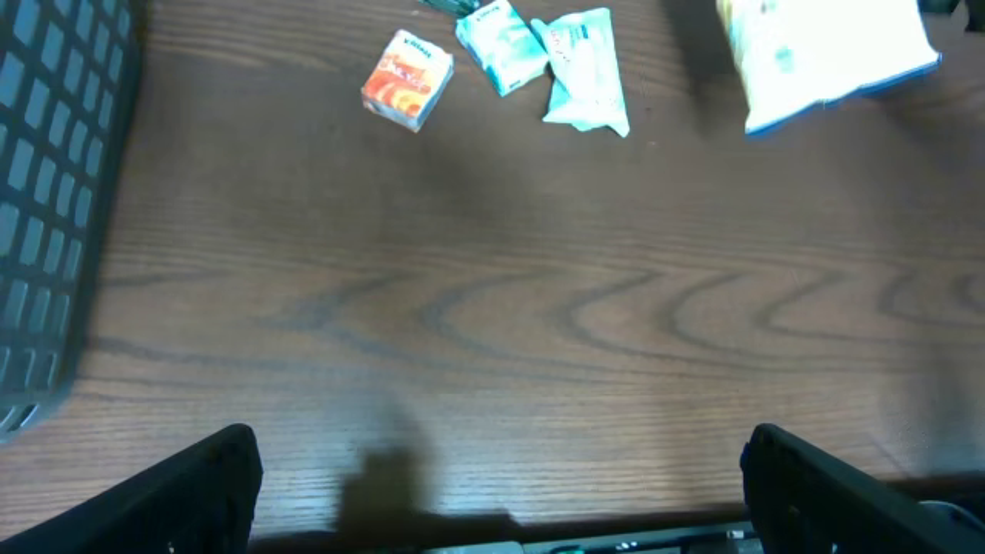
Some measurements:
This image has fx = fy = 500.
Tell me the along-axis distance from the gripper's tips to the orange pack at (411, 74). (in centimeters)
38.0
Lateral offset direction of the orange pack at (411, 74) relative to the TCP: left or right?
left
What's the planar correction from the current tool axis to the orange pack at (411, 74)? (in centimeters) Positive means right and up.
[-7.0, 4.2]
